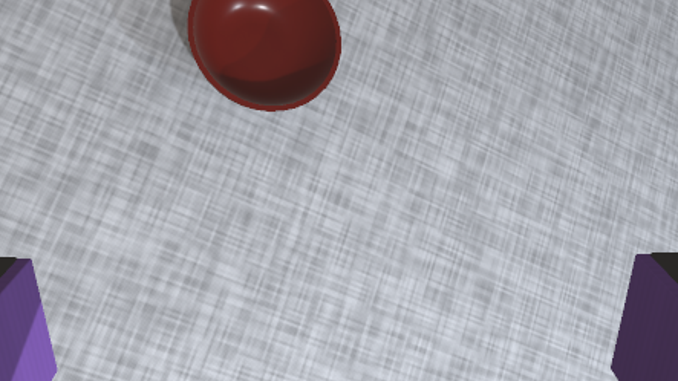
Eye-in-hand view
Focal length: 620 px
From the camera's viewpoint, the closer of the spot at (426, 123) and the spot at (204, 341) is the spot at (204, 341).
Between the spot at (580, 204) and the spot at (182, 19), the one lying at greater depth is the spot at (580, 204).
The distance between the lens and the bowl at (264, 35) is thirty-five centimetres.
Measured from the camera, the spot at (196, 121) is thirty-four centimetres away.
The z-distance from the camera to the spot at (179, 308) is thirty-two centimetres.
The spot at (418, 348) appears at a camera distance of thirty-six centimetres.
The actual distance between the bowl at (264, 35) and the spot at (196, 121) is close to six centimetres.
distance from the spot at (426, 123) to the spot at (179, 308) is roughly eighteen centimetres
